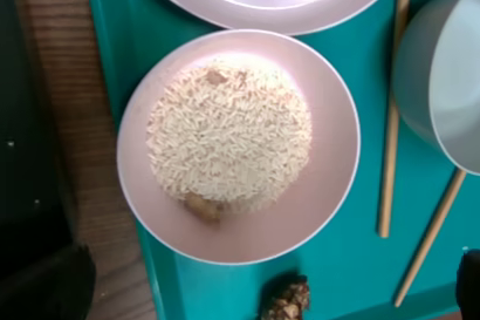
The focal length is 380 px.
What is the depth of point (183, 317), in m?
0.246
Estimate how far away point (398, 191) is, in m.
0.273
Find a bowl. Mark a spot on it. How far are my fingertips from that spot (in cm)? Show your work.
Where the fingertips would meet: at (273, 265), depth ~ 9.5 cm
Bowl: at (254, 236), depth ~ 21.3 cm
Ahead = object depth - fingertip depth = 21.3 - 9.5 = 11.8 cm
Right of the fingertips ~ -1.2 cm
Down from the fingertips ~ 2.5 cm
Total distance = sqrt(ahead**2 + right**2 + down**2) = sqrt(11.8**2 + (-1.2)**2 + 2.5**2) = 12.1 cm
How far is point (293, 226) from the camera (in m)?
0.213
